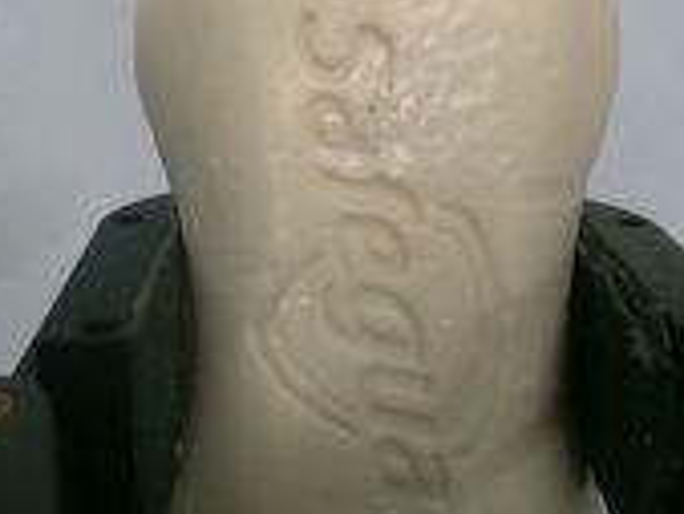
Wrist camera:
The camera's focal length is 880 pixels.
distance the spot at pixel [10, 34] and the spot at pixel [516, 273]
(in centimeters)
roughly 14.7cm

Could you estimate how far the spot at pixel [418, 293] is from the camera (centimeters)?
Roughly 8.9cm.

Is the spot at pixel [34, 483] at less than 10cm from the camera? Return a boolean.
true

